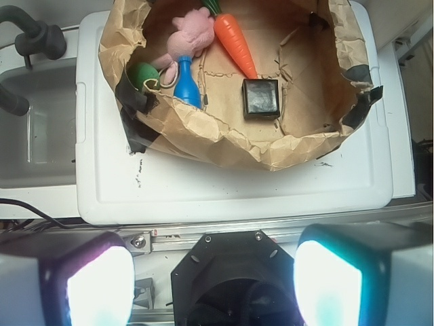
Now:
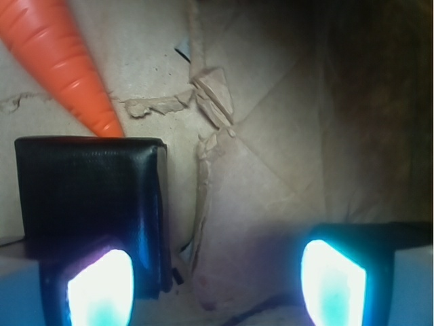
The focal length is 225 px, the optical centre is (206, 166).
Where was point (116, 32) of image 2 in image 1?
[257, 57]
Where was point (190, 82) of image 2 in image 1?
[278, 69]
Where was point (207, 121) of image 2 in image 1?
[284, 80]
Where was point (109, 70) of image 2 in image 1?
[256, 68]
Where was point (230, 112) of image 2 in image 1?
[291, 77]
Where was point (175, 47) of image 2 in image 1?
[274, 60]
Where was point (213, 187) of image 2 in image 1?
[287, 98]
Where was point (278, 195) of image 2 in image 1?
[307, 100]
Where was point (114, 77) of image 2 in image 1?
[258, 69]
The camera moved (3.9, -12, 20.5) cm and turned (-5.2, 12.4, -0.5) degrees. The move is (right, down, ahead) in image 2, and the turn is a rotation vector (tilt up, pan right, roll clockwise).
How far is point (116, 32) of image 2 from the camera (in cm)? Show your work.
Same point in image 1: (257, 57)
Lens distortion: too large to triangulate
Depth by eye: about 7.8 cm
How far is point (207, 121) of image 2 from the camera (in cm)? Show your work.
Same point in image 1: (284, 80)
Lens distortion: small
Without the rotation = (284, 80) rotated by (5.2, -12.4, 0.5) degrees = (235, 61)
Parallax in y = 61 - 121 = -60 px
Pixels from centre = 61 - 166 = -105 px
Depth = (focal length * move down - pixels from centre * move ahead) / parallax = (225 * (-12) - (-105) * 20.5) / (-60) = (-2700 - (-2152.5)) / (-60) = -547.5 / (-60) = 9.1 cm
